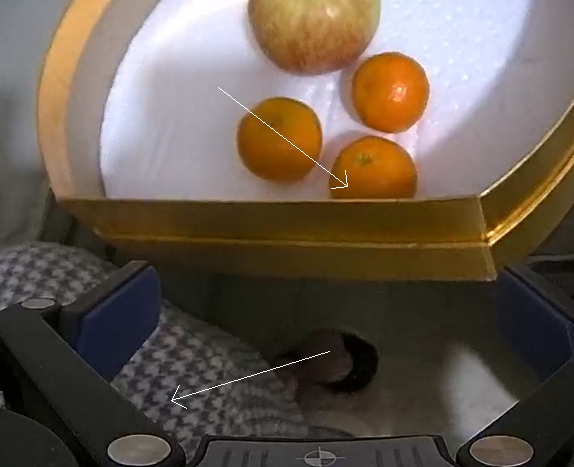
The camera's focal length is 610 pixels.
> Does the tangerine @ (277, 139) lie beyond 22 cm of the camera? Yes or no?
yes
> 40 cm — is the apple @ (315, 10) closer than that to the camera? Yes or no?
yes
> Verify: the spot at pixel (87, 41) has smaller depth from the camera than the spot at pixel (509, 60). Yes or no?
no
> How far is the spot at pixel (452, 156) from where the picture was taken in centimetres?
31.3 cm
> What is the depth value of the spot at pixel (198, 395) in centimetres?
35.2 cm
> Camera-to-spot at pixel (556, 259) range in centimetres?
32.7 cm
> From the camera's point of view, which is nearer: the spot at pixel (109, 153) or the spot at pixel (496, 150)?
the spot at pixel (496, 150)
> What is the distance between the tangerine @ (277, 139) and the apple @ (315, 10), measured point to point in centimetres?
7.2 cm
